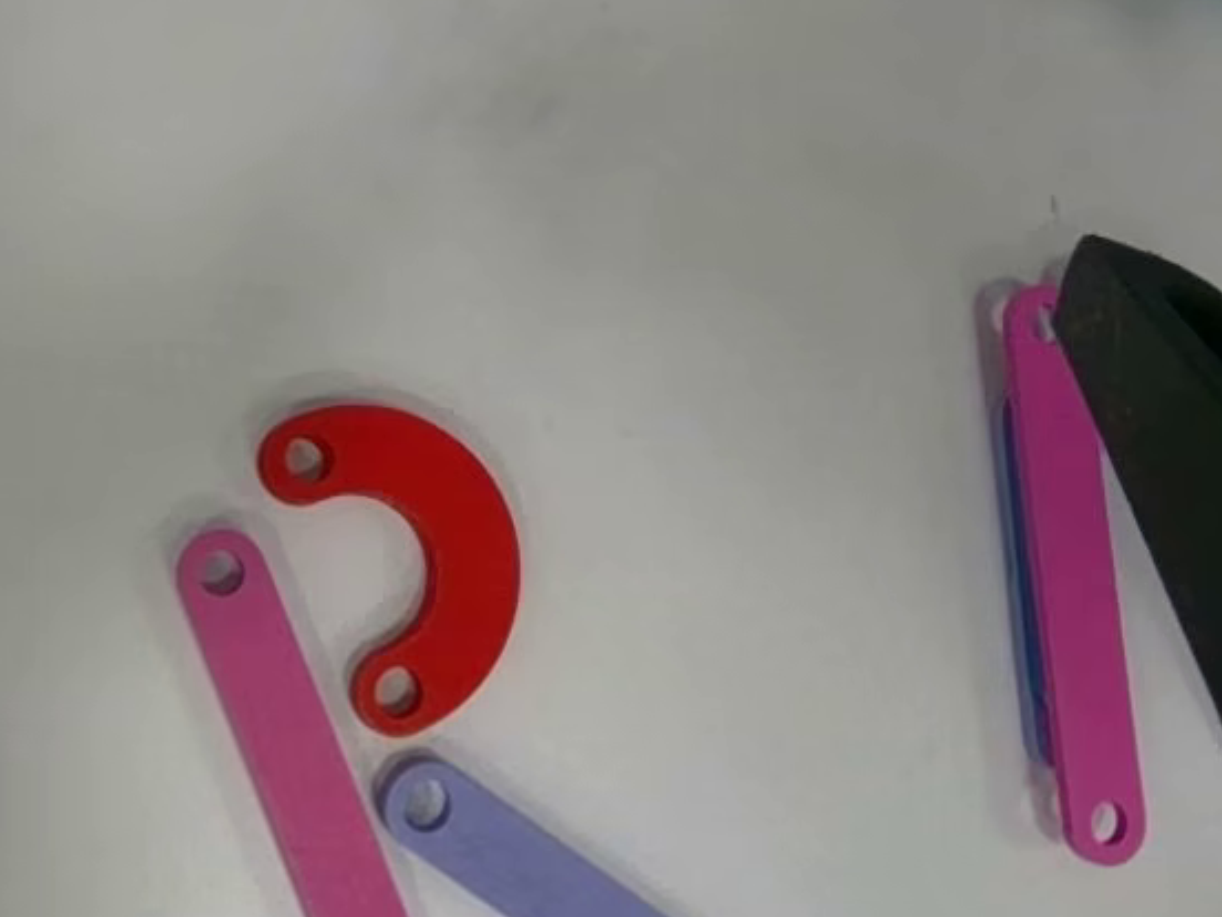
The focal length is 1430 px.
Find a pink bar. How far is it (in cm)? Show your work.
Position in the image: (1052, 435)
Opposite edges: (1037, 286), (1106, 862)
Apparent size = √((1106 − 1037)² + (862 − 286)²) = 580 px
Actual size ≈ 13.0 cm
Distance from the camera = focal length × actual size / apparent size = 1430 × 13.0 / 580 = 32.1 cm
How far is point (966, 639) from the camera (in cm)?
32.6
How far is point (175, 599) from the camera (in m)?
0.288
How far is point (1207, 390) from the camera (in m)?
0.102
